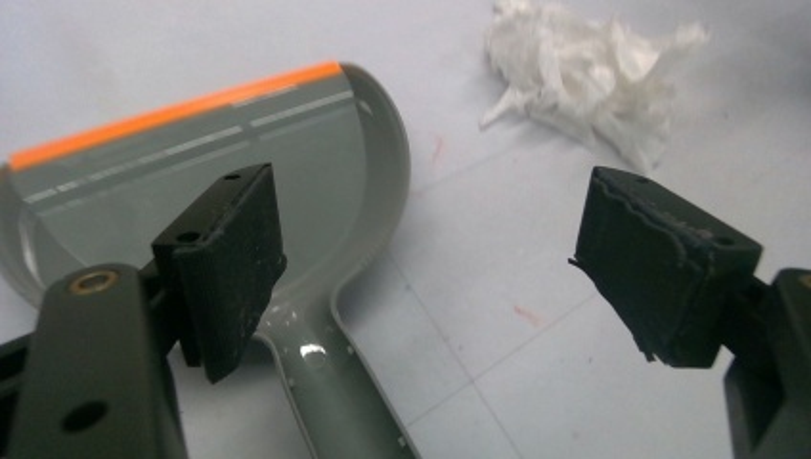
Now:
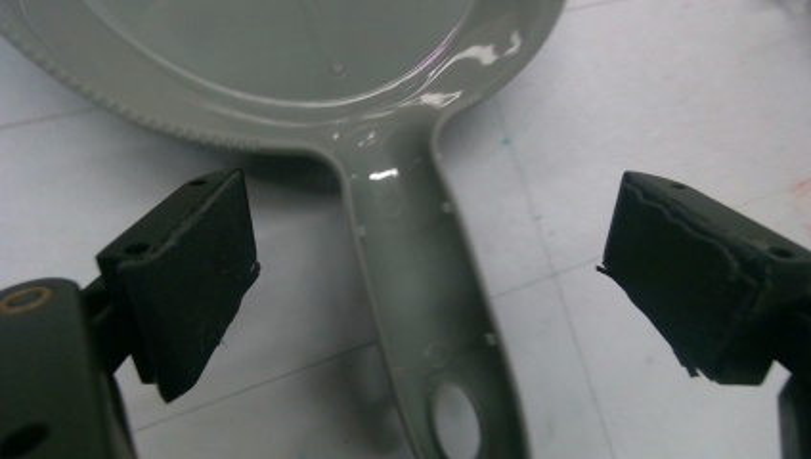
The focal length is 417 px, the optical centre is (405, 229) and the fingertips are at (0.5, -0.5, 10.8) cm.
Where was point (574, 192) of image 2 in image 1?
[470, 311]
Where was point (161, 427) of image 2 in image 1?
out of view
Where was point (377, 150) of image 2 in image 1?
[299, 323]
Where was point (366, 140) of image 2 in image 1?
[291, 319]
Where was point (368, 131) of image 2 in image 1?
[291, 312]
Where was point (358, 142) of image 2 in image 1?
[285, 322]
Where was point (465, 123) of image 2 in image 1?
[374, 282]
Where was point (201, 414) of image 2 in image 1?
out of view
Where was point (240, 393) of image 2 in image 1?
out of view
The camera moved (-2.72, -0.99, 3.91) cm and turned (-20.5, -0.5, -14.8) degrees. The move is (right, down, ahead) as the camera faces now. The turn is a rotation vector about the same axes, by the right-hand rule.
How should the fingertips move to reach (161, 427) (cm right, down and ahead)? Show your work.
Match in image 1: out of view, so can't triangulate
Estimated depth ≈ 11.5 cm
Right of the camera = (x - centre x) * depth / focal length = (161 - 405) * 11.5 / 417 = -6.7 cm
Down from the camera = (y - centre y) * depth / focal length = (427 - 229) * 11.5 / 417 = 5.5 cm
Offset = (right, down, depth) - fingertips = (-6.7, 5.5, 11.5) - (0.5, -0.5, 10.8) = (-7.2, 6.0, 0.7) cm
Would the fingertips close on that exact spot? no
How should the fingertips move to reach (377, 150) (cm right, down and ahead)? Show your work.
Match in image 1: (299, 323)
Lens distortion: small
With the camera's turn undone = (299, 323) rotated by (20.5, 0.5, 14.8) degrees = (302, 144)
Parallax in x = 302 - 377 = -75 px
Pixels from centre = 302 - 405 = -103 px
Depth = (focal length * move right - pixels from centre * move ahead) / parallax = (417 * (-2.72) - (-103) * 3.91) / (-75) = (-1134.24 - (-402.73)) / (-75) = -731.51 / (-75) = 9.8 cm
Right of the camera = (x - centre x) * depth / focal length = (377 - 405) * 9.8 / 417 = -0.7 cm
Down from the camera = (y - centre y) * depth / focal length = (150 - 229) * 9.8 / 417 = -1.9 cm
Offset = (right, down, depth) - fingertips = (-0.7, -1.9, 9.8) - (0.5, -0.5, 10.8) = (-1.2, -1.4, -1.0) cm
Would the fingertips close on that exact spot? maybe
